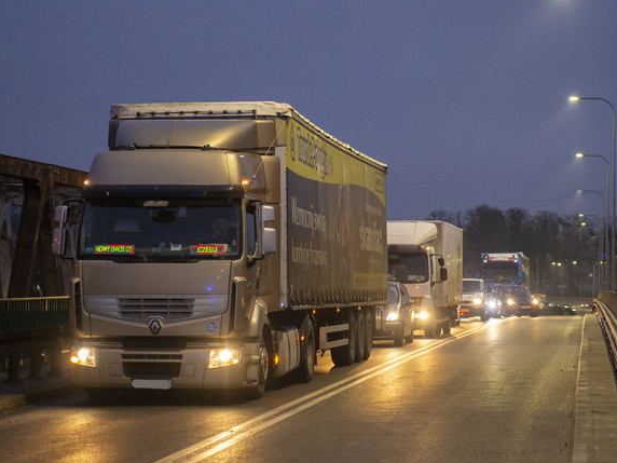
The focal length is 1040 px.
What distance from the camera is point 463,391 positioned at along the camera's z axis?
1624 cm

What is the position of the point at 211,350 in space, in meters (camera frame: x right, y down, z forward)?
(-1.27, 1.57, 13.99)

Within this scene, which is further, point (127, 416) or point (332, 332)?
point (332, 332)

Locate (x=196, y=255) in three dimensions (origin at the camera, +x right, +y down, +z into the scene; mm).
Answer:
(-1482, 315, 14054)

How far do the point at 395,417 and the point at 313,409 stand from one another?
1.29m

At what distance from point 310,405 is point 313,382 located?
3.55 meters

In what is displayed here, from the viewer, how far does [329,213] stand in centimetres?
1855

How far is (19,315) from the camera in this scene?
52.8ft

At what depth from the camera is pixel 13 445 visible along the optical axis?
1077 centimetres

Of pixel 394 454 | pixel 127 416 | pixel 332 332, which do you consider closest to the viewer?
pixel 394 454

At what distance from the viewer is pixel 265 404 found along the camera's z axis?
47.6 feet

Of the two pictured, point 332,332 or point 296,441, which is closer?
point 296,441

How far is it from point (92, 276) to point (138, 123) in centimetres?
262

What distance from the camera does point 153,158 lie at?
14612mm

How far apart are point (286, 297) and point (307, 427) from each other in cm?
380

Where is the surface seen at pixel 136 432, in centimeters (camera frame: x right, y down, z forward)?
(-190, 222, 1177)

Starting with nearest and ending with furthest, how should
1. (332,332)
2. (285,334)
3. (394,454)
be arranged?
(394,454) < (285,334) < (332,332)

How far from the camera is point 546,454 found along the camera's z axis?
396 inches

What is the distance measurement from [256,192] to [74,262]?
262 cm

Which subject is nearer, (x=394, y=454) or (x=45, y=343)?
(x=394, y=454)

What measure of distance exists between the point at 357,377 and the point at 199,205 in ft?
18.8

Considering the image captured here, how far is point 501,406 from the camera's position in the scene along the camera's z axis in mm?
14202

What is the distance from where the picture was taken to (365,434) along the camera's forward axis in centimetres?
1144
